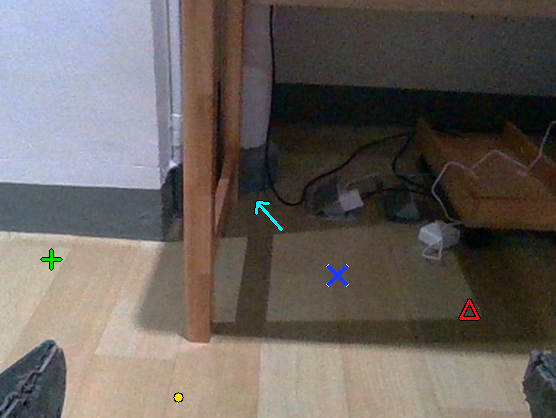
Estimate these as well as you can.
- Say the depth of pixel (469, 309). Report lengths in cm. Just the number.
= 96.5
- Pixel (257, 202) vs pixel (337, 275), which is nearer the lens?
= pixel (337, 275)
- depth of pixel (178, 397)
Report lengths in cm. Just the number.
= 75.3
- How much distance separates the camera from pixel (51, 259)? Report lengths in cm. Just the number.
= 103.3
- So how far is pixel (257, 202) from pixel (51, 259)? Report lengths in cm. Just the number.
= 44.3
